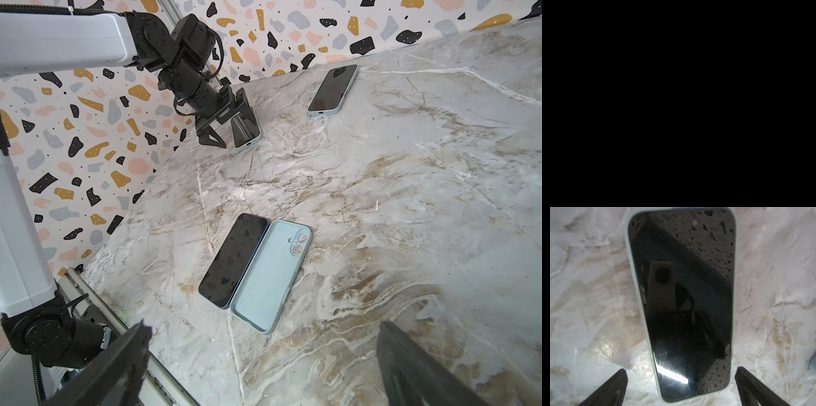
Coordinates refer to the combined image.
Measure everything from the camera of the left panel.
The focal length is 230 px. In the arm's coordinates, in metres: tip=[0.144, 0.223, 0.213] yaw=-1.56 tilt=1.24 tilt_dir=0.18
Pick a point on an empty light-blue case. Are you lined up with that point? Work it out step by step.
Empty light-blue case: pixel (270, 276)
Where the gripper would land if it went straight down: (354, 385)
Gap right in the image ≈ -0.084 m
Gap up in the image ≈ 0.123 m
Image right, in the arm's axes = (cos(yaw), sin(yaw)) = (cos(-1.56), sin(-1.56)) = (0.011, -1.000)
Image up, in the arm's axes = (-sin(yaw), cos(yaw)) = (1.000, 0.011)
Move = gap right · image right + gap up · image up = -0.084 · (0.011, -1.000) + 0.123 · (1.000, 0.011) = (0.122, 0.085) m
Target = tip + move = (0.144, 0.223) + (0.122, 0.085) = (0.266, 0.308) m
Distance to move = √(0.122² + 0.085²) = 0.149 m
Lined up (within 0.02 m)? 0.149 ≥ 0.02, so no
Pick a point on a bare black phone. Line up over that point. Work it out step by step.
Bare black phone: pixel (232, 259)
Where the gripper would land if it went straight down: (354, 385)
Gap right in the image ≈ -0.147 m
Gap up in the image ≈ 0.161 m
Image right, in the arm's axes = (cos(yaw), sin(yaw)) = (cos(-1.56), sin(-1.56)) = (0.011, -1.000)
Image up, in the arm's axes = (-sin(yaw), cos(yaw)) = (1.000, 0.011)
Move = gap right · image right + gap up · image up = -0.147 · (0.011, -1.000) + 0.161 · (1.000, 0.011) = (0.159, 0.149) m
Target = tip + move = (0.144, 0.223) + (0.159, 0.149) = (0.303, 0.372) m
Distance to move = √(0.159² + 0.149²) = 0.218 m
Lined up to begin with (within 0.02 m)? 0.218 ≥ 0.02, so no
